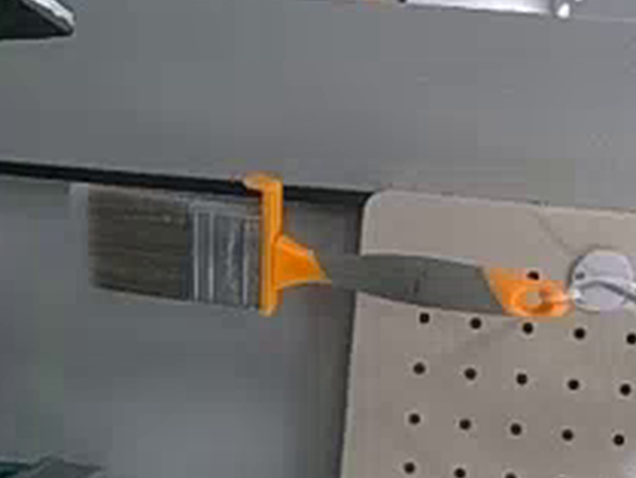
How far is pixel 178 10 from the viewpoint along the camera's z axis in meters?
0.405

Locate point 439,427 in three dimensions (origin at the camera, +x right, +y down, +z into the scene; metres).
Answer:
(0.071, 0.110, 0.372)

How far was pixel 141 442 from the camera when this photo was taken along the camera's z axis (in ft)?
1.372

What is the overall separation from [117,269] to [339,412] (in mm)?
161

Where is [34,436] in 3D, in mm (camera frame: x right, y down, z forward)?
(-177, 126, 430)

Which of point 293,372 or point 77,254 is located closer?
point 77,254

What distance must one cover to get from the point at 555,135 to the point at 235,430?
0.261 m

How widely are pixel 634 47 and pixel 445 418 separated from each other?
9.38 inches

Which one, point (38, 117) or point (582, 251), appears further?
point (38, 117)

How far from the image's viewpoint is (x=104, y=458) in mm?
422

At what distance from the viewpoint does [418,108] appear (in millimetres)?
385

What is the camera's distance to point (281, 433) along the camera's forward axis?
0.403 meters

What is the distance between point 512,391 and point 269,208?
0.587ft

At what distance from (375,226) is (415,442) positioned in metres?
0.129

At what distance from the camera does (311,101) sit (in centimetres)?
39.5

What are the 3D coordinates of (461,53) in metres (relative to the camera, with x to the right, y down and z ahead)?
(0.083, -0.106, 0.379)

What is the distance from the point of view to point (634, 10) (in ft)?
7.670

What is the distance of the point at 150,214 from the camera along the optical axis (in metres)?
0.308

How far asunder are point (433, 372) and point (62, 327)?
230mm

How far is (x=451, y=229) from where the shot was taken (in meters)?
0.356
